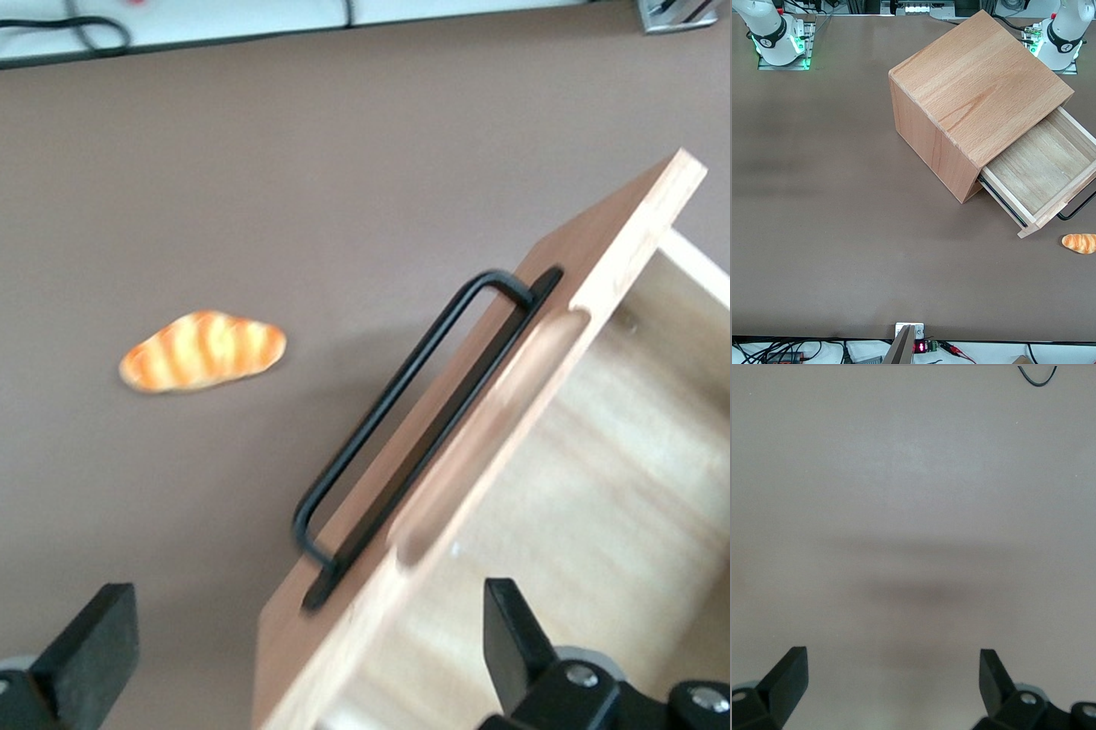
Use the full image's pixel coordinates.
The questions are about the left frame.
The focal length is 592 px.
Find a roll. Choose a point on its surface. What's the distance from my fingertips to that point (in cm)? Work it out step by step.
Where the fingertips would meet: at (305, 562), depth ≈ 16.3 cm
Roll: at (203, 350), depth ≈ 48.7 cm
Ahead = object depth − fingertip depth = 48.7 − 16.3 = 32.4 cm
Right of the fingertips ≈ -10.9 cm
Down from the fingertips ≈ -7.1 cm
Distance = √(ahead² + right² + down²) = √(32.4² + (-10.9)² + (-7.1)²) = 34.9 cm
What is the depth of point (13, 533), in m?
0.487
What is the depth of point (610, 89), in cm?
58.9
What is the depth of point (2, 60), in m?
0.515
